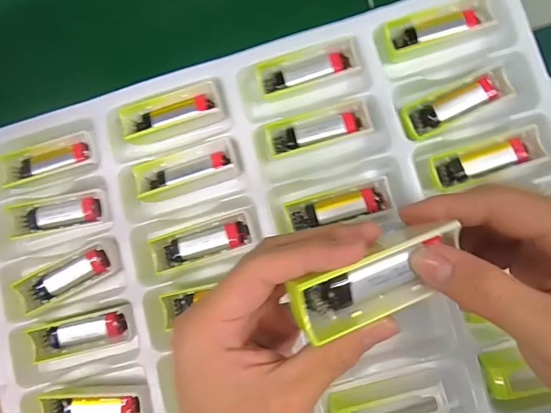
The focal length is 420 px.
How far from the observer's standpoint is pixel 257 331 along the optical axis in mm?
210

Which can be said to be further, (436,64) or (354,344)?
(436,64)

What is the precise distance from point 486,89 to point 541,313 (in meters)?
0.208

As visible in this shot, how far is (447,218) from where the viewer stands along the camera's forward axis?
0.625ft

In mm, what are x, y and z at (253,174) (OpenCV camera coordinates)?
(-16, -25, 323)

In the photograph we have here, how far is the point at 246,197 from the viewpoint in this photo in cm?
32.0

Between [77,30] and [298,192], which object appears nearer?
[298,192]

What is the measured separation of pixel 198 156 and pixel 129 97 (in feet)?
0.247

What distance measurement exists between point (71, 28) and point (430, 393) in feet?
3.304

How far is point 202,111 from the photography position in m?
0.327

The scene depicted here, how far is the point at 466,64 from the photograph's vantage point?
314mm

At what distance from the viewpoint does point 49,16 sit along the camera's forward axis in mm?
904

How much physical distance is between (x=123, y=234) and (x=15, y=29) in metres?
0.752

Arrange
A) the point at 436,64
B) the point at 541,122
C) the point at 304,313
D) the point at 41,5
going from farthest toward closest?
the point at 41,5, the point at 436,64, the point at 541,122, the point at 304,313

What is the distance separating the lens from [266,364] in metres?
0.182

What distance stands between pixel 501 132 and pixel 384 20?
12.5cm

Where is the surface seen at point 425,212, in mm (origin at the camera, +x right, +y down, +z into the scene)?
(72, 3, 196)

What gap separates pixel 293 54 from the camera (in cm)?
32.7

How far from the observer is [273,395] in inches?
6.82

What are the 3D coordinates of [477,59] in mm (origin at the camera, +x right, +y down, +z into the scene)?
(156, -113, 312)

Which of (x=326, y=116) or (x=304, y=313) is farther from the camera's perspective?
(x=326, y=116)

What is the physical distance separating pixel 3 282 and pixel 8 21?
0.713 m

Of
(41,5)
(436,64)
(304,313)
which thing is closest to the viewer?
(304,313)
